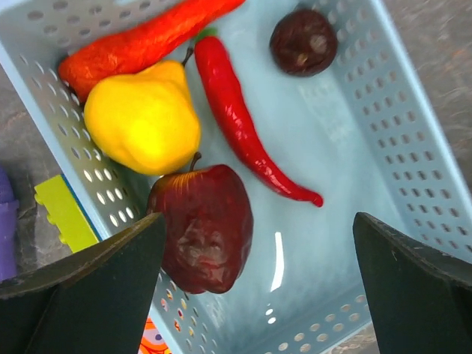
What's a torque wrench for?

It tightens a bolt or nut to a set torque.

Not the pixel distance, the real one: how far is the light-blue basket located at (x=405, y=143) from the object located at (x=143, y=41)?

200mm.

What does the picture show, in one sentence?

A wrist-camera view down into a light-coloured perforated basket with several red, yellow and dark produce-like items in it, with dark gripper fingers at the edges.

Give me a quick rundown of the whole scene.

A pale blue basket with perforated sides sits on a grey surface, holding a yellow fruit or pepper, a dark red one with a stem, two long red chili-like items and a small dark round item. Outside it on the left are a yellow-green block, something purple and part of an orange-red item. Two dark gripper fingers come in at the lower edges.

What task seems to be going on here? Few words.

picking or placing produce in a basket

